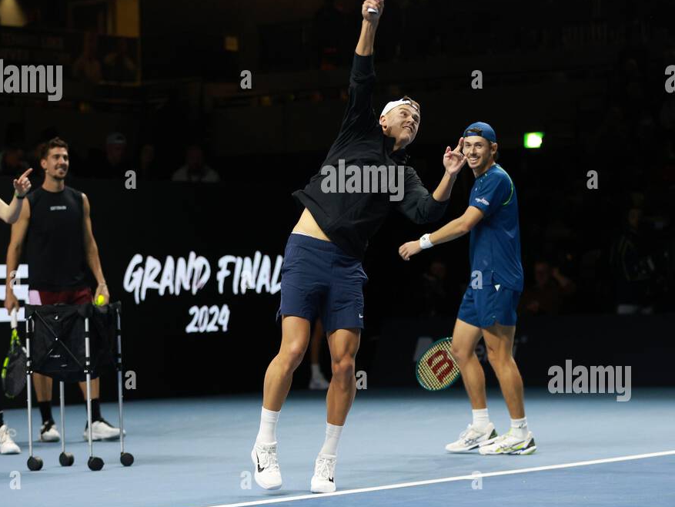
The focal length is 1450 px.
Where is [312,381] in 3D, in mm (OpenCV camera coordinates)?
(-292, 1469, 16800)

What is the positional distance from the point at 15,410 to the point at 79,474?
19.8ft

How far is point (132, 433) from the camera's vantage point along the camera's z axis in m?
11.8

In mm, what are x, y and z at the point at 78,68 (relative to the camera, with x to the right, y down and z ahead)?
(-4388, -3132, 24570)

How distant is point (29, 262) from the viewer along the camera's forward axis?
36.1 feet

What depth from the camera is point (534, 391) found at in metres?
16.0

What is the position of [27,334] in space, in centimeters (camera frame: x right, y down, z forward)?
(-189, 50, 892)

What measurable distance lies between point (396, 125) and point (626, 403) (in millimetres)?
7232

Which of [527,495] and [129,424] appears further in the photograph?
[129,424]

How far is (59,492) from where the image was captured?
773 cm

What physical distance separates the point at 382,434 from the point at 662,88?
10.9m

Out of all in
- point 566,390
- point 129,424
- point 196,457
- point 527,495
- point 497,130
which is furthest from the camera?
point 497,130

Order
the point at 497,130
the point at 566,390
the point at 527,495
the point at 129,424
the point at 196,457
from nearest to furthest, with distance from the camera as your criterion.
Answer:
the point at 527,495
the point at 196,457
the point at 129,424
the point at 566,390
the point at 497,130

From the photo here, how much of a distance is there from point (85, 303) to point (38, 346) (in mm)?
1076

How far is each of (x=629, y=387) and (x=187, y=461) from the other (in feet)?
26.1

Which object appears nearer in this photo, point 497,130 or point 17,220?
point 17,220

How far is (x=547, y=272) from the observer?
1758 cm

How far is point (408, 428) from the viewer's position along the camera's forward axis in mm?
11891

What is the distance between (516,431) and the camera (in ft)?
30.7

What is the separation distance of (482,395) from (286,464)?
153 cm

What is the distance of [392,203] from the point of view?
7.78 m

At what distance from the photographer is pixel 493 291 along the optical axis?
9.44 meters

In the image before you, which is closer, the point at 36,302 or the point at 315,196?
the point at 315,196
